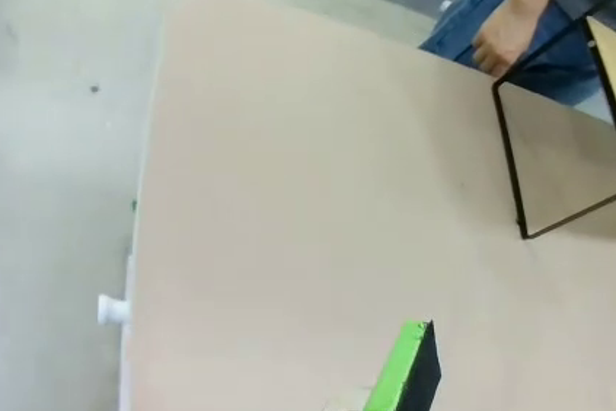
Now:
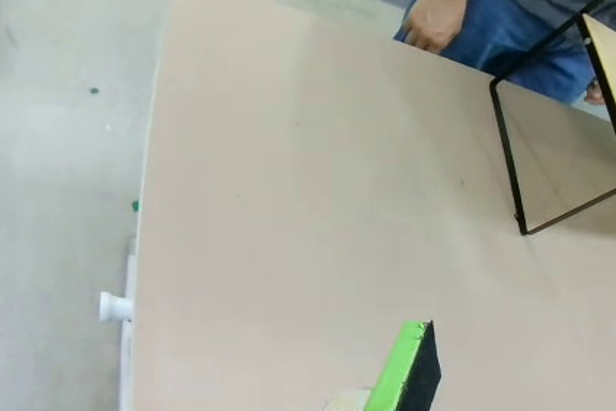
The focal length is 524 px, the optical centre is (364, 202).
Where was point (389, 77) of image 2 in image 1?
[392, 79]
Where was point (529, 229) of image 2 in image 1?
[530, 233]
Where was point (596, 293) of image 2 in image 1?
[597, 297]
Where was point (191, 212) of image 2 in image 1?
[191, 214]
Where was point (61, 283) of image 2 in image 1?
[61, 282]
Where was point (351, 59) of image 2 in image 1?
[354, 60]
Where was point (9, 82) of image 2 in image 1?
[10, 79]
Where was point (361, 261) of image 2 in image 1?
[363, 265]
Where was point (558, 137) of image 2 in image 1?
[561, 140]
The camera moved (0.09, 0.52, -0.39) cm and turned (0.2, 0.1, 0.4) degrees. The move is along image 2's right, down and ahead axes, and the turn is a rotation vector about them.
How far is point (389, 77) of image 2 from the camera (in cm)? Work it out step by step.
In image 1: (392, 79)
Lens distortion: small
Corrected for the turn = (392, 79) rotated by (-0.2, -0.1, -0.4) degrees = (390, 81)
Shift in y = 81 - 77 = 4 px, too small to triangulate
Depth by eye ~ 65.4 cm
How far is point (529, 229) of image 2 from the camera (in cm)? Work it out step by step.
In image 1: (530, 233)
Lens distortion: small
Corrected for the turn = (530, 233) rotated by (-0.2, -0.1, -0.4) degrees = (529, 234)
Shift in y = 234 - 229 = 5 px, too small to triangulate
Depth by eye ~ 67.2 cm
